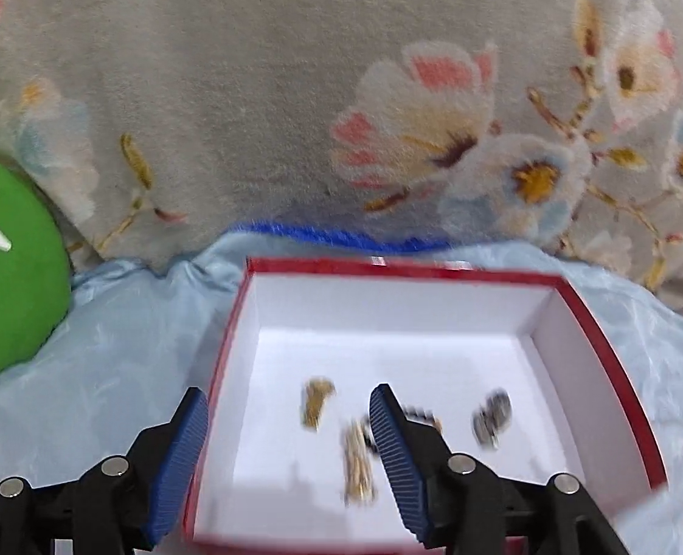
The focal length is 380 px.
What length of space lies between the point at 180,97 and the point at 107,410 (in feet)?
1.02

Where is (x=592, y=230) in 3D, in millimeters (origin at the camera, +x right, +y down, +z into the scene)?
(385, -75, 475)

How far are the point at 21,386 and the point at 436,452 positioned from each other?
0.40m

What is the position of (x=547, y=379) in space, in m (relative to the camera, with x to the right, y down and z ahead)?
(0.227, 0.105, 0.353)

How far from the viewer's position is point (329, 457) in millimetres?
272

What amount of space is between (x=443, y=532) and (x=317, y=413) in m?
0.25

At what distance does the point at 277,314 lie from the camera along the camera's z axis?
367 millimetres

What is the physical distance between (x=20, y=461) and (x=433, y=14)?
55.5cm

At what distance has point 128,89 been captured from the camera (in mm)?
298

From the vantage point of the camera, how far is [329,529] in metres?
0.22

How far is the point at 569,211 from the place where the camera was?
1.506 feet

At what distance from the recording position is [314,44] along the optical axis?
30.3cm

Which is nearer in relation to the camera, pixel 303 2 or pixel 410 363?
pixel 303 2

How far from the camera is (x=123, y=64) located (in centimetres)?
28.0

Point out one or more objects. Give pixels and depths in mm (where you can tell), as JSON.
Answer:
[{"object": "gold link bracelet", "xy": [315, 398]}, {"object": "blue cloth", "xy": [103, 357], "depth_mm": 310}, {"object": "red box", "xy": [609, 361]}, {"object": "grey floral blanket", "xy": [286, 82], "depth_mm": 328}, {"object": "gold chain", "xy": [357, 462]}]

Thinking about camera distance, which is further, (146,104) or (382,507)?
(146,104)

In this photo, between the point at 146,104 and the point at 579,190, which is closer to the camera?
the point at 146,104

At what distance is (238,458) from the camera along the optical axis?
0.854 ft
